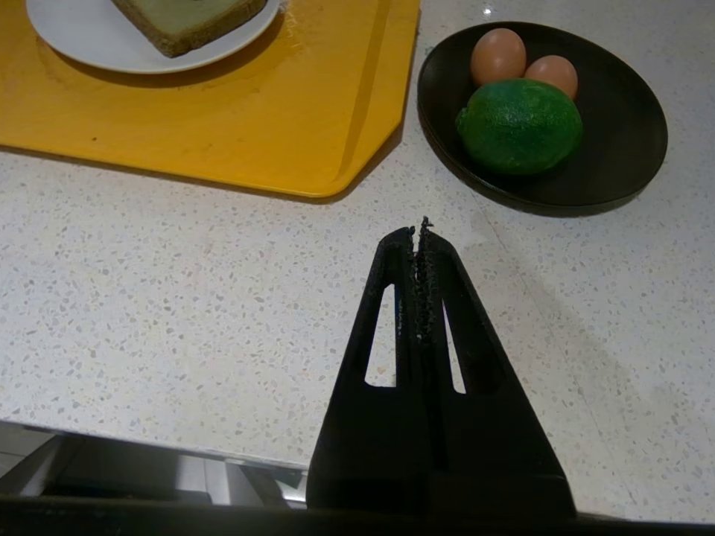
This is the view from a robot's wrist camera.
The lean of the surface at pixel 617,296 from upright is 90°.
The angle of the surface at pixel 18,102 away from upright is 88°.
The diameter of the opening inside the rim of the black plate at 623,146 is 17.9 centimetres.
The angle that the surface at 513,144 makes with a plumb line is 22°.
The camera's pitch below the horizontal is 64°.
